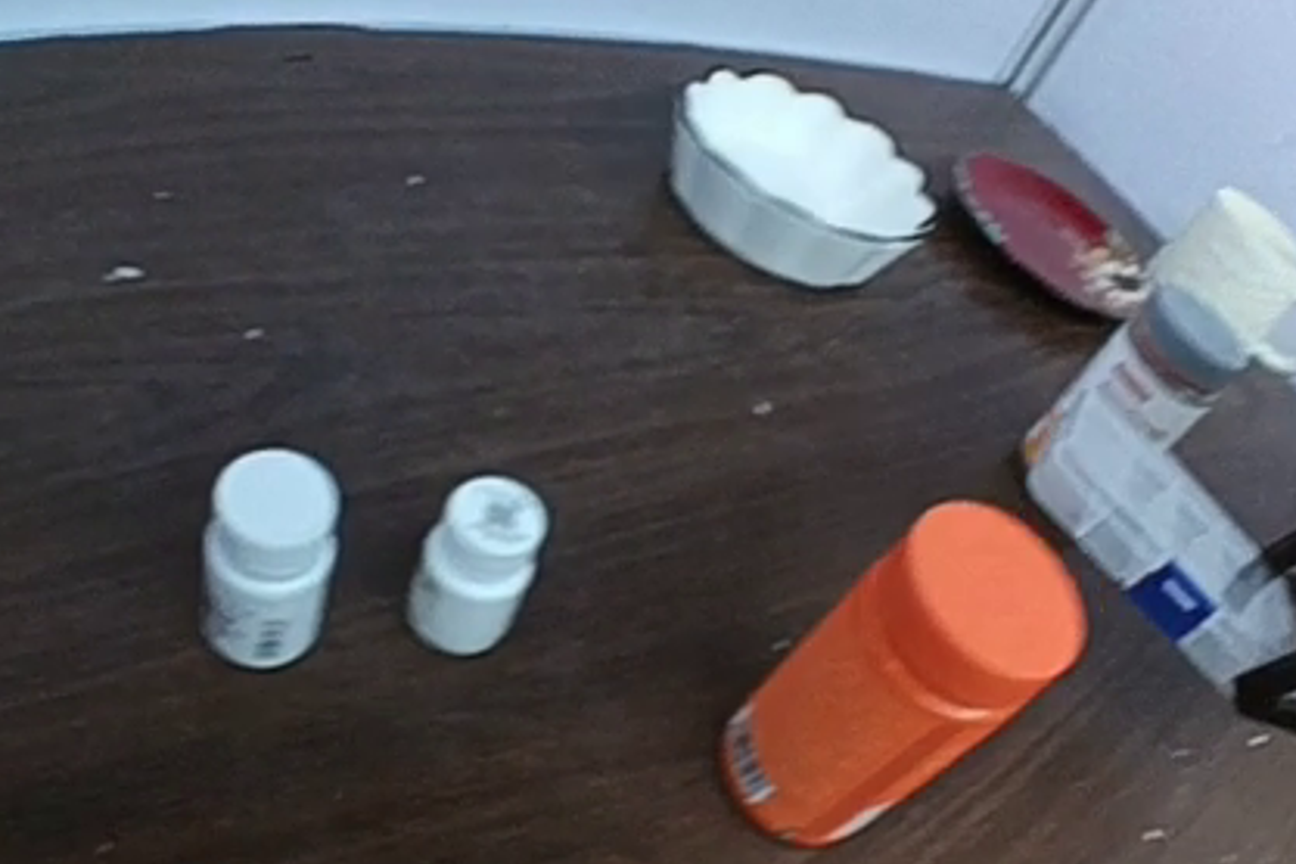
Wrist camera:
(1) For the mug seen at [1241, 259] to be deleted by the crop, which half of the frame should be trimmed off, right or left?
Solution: right
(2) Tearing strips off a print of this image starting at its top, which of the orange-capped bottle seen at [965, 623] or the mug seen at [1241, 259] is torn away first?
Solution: the mug
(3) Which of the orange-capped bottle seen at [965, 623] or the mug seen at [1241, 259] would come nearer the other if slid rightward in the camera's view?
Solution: the orange-capped bottle
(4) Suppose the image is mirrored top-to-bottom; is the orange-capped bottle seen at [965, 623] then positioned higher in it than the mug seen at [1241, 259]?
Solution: yes
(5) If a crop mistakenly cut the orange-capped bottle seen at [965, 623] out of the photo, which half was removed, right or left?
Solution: right
